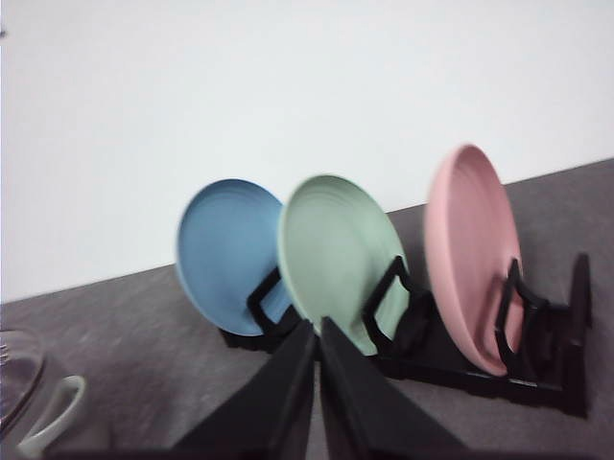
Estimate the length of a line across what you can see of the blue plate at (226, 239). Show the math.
Actual span ≈ 18.7 cm
Edge pixels: (212, 322), (241, 180)
Span in the image = √((241 - 212)² + (322 - 180)²) = 145 px
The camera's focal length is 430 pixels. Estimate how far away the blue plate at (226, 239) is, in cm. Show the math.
Distance = focal length · actual span / span in the image = 430 · 18.7 / 145 = 55.5 cm
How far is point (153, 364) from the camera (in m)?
0.59
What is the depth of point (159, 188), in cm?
81.0
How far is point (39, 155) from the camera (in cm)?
81.1
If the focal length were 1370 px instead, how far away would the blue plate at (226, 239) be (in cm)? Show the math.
Distance = focal length · actual span / span in the image = 1370 · 18.7 / 145 = 176.7 cm
